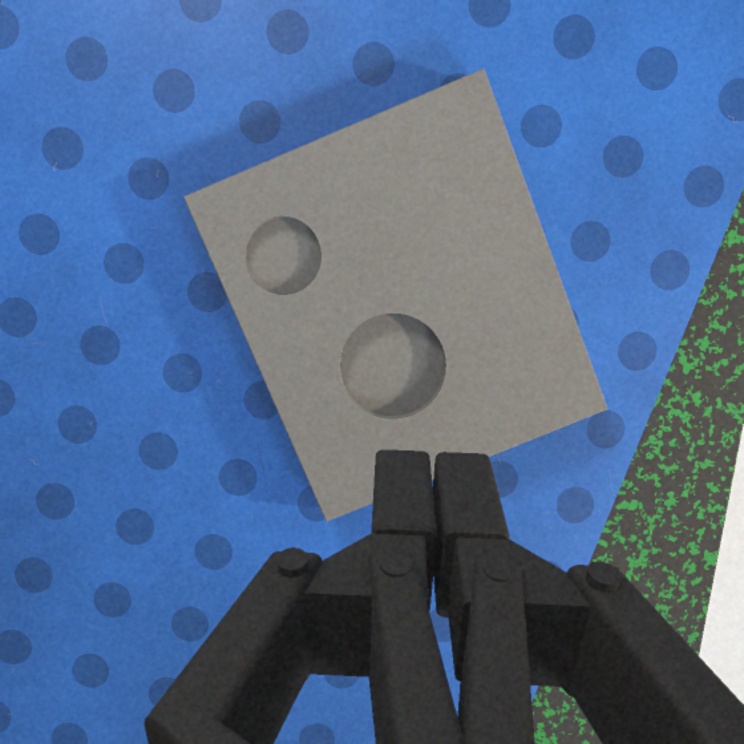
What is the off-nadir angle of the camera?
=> 7 deg
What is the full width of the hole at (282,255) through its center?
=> 1 inch
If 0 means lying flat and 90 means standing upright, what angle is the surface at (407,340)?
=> 0 deg
